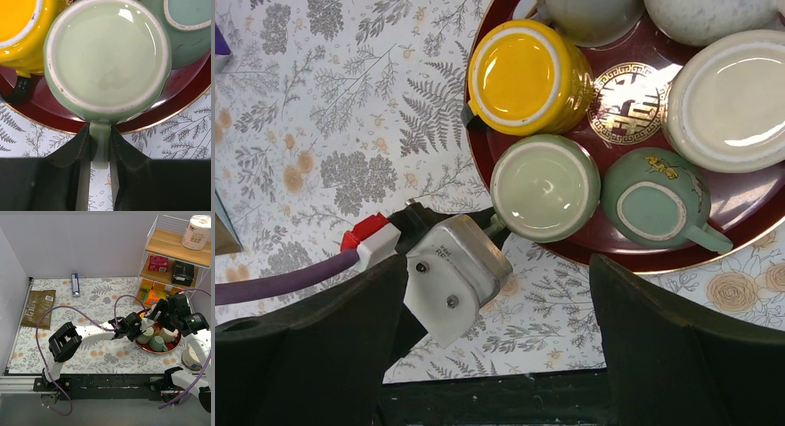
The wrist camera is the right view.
Identify whether the upside-down yellow mug located at x=522, y=75 is left or right of the gripper in the image.
Answer: Should be right.
Should the end effector go left or right so it's aligned with the cream mug located at x=732, y=97?
Answer: Right for the cream mug located at x=732, y=97.
Is the cream mug located at x=732, y=97 still farther away than 7 inches along the line the tool tip is pointing?
Answer: No
Depth reading at the upside-down yellow mug located at x=522, y=75, in inches?
Answer: Close to 10.0 inches.
